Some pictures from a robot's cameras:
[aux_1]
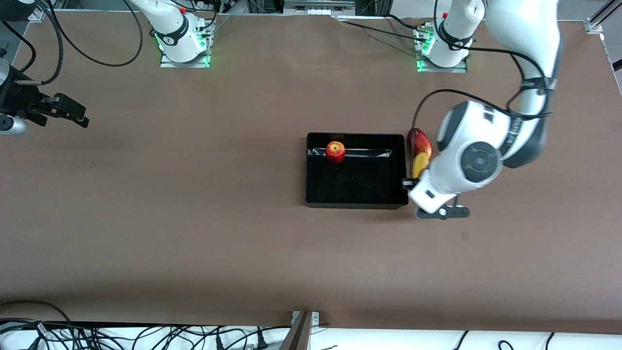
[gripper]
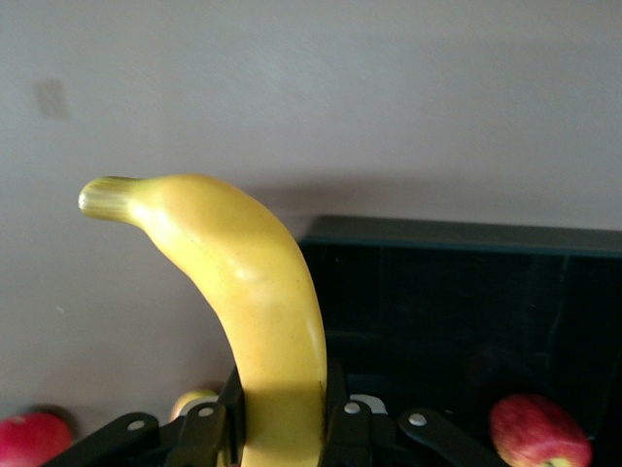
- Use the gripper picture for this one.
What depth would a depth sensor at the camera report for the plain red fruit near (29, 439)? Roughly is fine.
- 35 cm.
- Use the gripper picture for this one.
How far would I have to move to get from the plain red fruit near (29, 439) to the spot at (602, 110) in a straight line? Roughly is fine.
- 57 cm.
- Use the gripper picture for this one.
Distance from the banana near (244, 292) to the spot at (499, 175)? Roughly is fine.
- 27 cm.
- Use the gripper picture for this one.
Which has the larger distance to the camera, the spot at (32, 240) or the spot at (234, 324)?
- The spot at (32, 240).
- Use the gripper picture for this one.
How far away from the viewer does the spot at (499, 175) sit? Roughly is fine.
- 31 cm.
